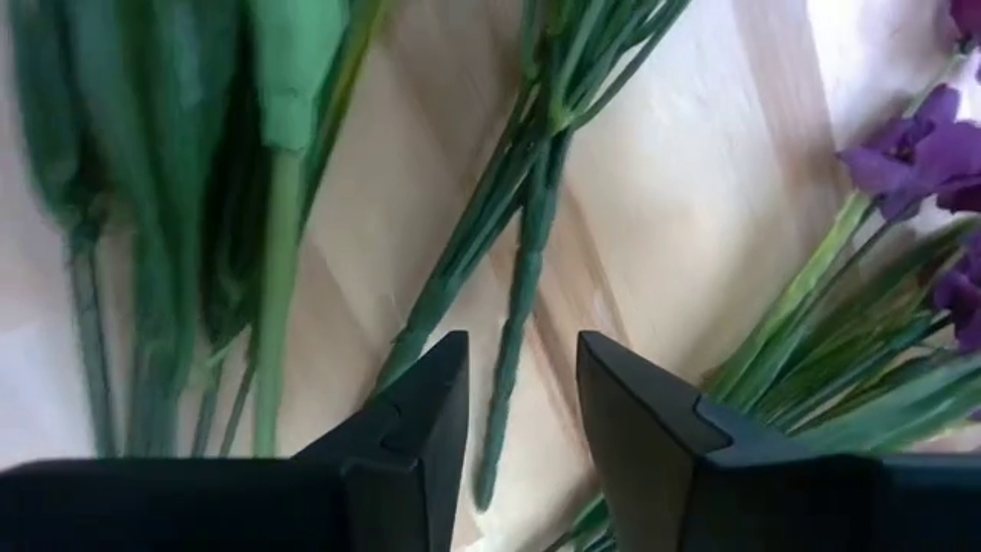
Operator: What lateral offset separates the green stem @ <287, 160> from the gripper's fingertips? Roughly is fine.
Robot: Left 5 cm
